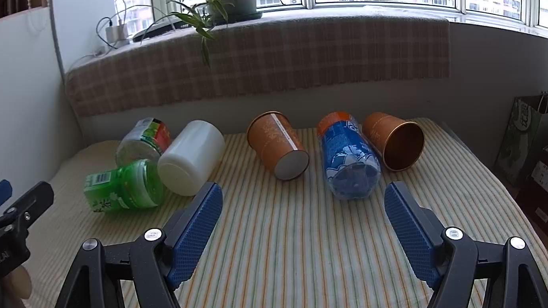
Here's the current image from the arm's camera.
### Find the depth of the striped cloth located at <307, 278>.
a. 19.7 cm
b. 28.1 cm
a.

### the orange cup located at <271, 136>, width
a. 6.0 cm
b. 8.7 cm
a.

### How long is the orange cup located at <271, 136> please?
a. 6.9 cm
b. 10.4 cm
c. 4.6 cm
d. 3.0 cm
b.

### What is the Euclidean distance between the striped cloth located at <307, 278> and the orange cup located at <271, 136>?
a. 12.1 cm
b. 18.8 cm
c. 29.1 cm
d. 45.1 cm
b.

